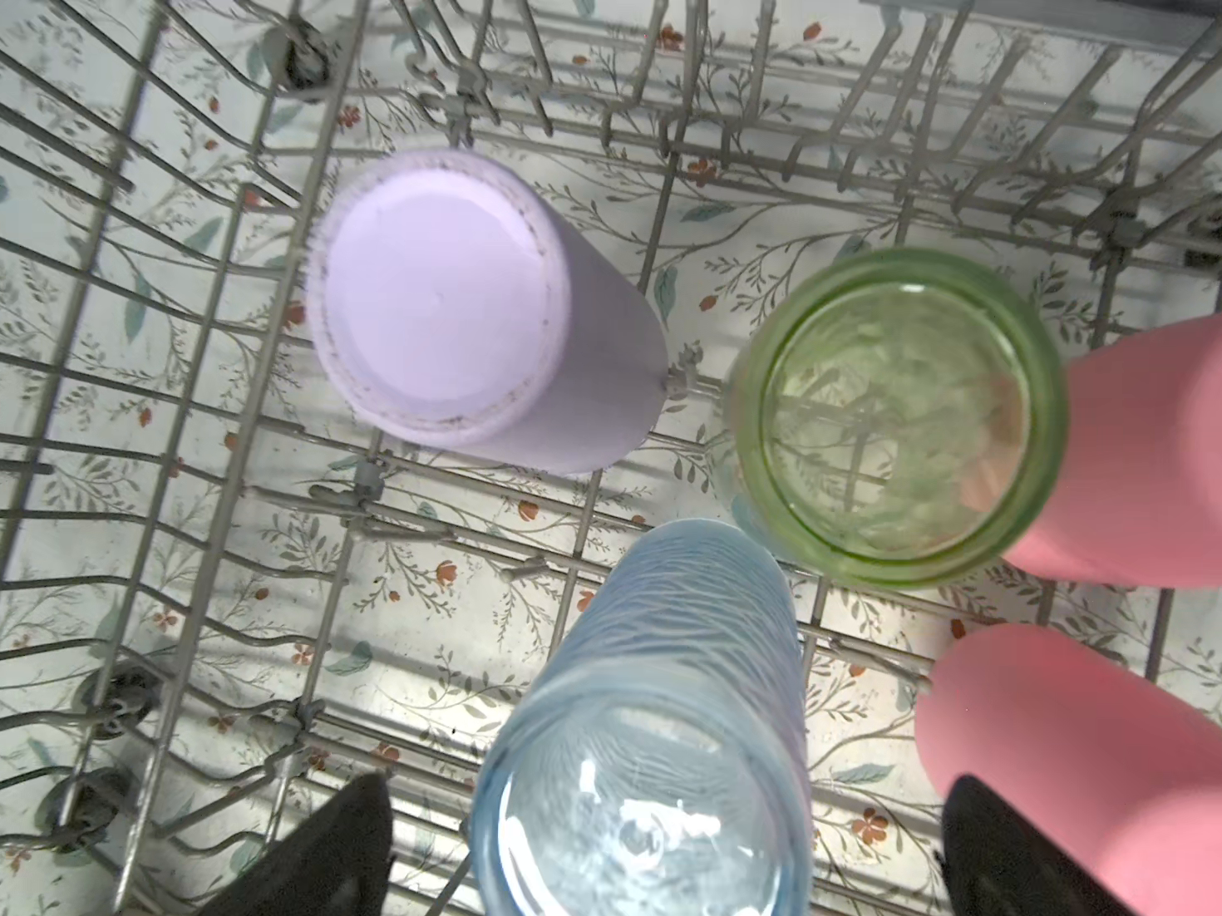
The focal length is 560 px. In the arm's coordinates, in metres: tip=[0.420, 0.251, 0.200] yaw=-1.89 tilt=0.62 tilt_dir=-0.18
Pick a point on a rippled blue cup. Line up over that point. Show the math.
Rippled blue cup: pixel (639, 822)
Where the gripper would land: (667, 785)
Offset right in the image ≈ -0.006 m
Offset up in the image ≈ -0.008 m
Image right, in the arm's axes = (cos(yaw), sin(yaw)) = (cos(-1.89), sin(-1.89)) = (-0.314, -0.949)
Image up, in the arm's axes = (-sin(yaw), cos(yaw)) = (0.949, -0.314)
Move = offset right × image right + offset up × image up = -0.006 × (-0.314, -0.949) + (-0.008) × (0.949, -0.314) = (-0.006, 0.008) m
Goal = tip + move = (0.420, 0.251) + (-0.006, 0.008) = (0.414, 0.259) m
Distance to move = √((-0.006)² + 0.008²) = 0.010 m
Already lined up (within 0.02 m)? 0.010 < 0.02, so yes
